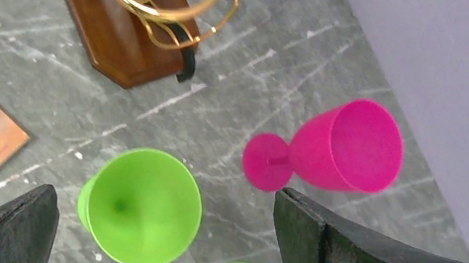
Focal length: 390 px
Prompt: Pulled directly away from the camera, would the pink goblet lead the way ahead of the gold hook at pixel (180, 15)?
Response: Yes

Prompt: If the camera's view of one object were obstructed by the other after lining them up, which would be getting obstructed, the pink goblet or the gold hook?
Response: The pink goblet

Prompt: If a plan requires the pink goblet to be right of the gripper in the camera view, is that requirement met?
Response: Yes

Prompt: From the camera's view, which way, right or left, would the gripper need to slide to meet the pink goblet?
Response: Right

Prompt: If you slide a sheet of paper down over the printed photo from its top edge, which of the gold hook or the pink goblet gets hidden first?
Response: The gold hook

